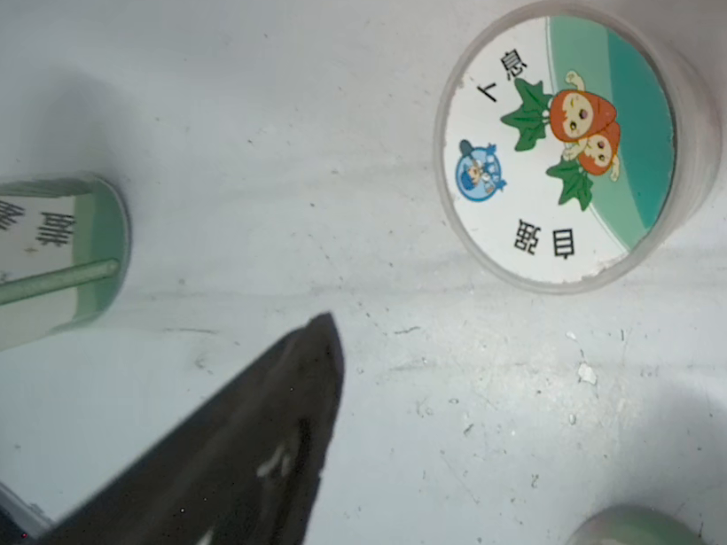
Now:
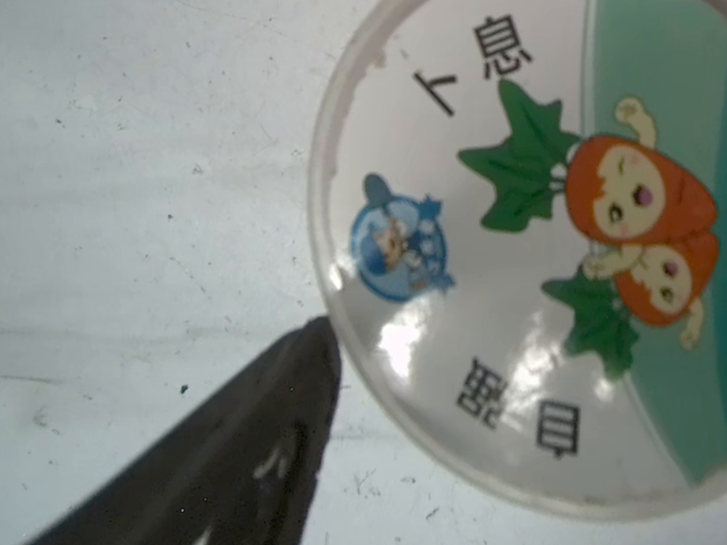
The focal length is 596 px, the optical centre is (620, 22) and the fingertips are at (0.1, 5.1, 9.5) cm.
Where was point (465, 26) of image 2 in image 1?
[496, 58]
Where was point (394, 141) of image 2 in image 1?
[470, 121]
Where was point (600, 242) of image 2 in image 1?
[568, 141]
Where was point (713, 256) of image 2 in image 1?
[618, 133]
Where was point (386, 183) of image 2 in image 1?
[469, 143]
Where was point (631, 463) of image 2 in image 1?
[600, 250]
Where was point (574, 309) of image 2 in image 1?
[561, 179]
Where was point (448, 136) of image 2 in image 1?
[494, 111]
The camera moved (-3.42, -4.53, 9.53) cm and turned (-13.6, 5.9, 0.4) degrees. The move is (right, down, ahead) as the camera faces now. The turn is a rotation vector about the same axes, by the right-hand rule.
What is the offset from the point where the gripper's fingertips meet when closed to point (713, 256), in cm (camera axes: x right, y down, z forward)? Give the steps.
Match in image 1: (618, 133)
Lens distortion: small
Corrected for the turn = (618, 133) rotated by (13.6, -5.9, -0.4) degrees = (557, -9)
Disparity in y = -9 - 256 = -265 px
Pixels from centre = -9 - 22 = -31 px
Depth = (focal length * move down - pixels from centre * move ahead) / disparity = (596 * (-4.53) - (-31) * 9.53) / (-265) = (-2699.88 - (-295.43)) / (-265) = -2404.45 / (-265) = 9.1 cm
Right of the camera ~ 1.4 cm
Down from the camera ~ 3.3 cm
Offset = (right, down, depth) - fingertips = (1.4, 3.3, 9.1) - (0.1, 5.1, 9.5) = (1.3, -1.8, -0.4) cm
Between the fingers? maybe
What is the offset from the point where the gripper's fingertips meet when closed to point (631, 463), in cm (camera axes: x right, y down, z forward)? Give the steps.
Match in image 1: (600, 250)
Lens distortion: small
Corrected for the turn = (600, 250) rotated by (13.6, -5.9, -0.4) degrees = (542, 100)
Disparity in y = 100 - 463 = -363 px
Pixels from centre = 100 - 22 = 78 px
Depth = (focal length * move down - pixels from centre * move ahead) / disparity = (596 * (-4.53) - 78 * 9.53) / (-363) = (-2699.88 - 743.34) / (-363) = -3443.22 / (-363) = 9.5 cm
Right of the camera ~ 0.2 cm
Down from the camera ~ 6.5 cm
Offset = (right, down, depth) - fingertips = (0.2, 6.5, 9.5) - (0.1, 5.1, 9.5) = (0.1, 1.4, 0.0) cm
Between the fingers? maybe
